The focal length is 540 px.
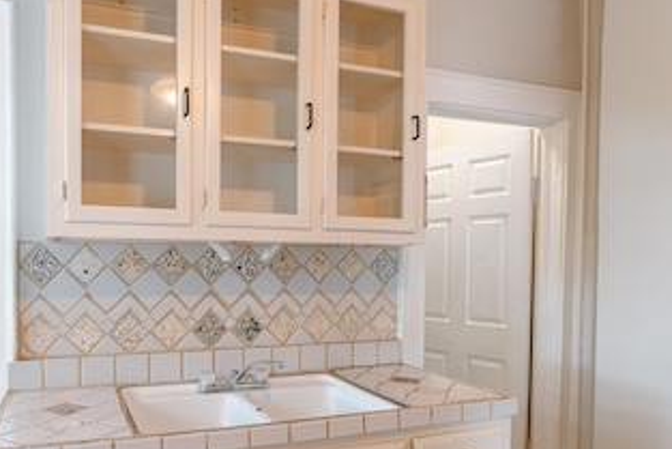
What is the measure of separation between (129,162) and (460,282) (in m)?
2.04

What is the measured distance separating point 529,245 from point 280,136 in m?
1.54

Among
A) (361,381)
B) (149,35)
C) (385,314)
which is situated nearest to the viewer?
(149,35)

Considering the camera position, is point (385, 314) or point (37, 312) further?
point (385, 314)

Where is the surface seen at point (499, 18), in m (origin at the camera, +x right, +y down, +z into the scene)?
(0.68, -0.89, 2.64)

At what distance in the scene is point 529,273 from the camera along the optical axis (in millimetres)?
2798

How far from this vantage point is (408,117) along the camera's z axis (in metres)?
1.99

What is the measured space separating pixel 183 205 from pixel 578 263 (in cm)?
189

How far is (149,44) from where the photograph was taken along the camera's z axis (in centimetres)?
160

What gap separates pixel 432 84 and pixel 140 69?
4.08 ft

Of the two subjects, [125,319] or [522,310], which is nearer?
[125,319]

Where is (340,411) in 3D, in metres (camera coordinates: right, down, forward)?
(0.00, 0.66, 1.84)

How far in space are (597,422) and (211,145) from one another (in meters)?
2.06

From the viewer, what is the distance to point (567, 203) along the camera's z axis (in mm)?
2698

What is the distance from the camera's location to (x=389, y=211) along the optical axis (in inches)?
78.4

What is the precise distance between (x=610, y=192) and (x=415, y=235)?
3.42 feet

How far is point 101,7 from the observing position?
1.61 m

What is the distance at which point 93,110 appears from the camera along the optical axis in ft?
5.12

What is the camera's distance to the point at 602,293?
253 cm

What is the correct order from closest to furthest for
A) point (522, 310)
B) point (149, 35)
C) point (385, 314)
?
point (149, 35) → point (385, 314) → point (522, 310)

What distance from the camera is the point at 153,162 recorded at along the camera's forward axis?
5.33ft

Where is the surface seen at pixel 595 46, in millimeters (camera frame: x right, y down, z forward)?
(1131, -782, 2757)
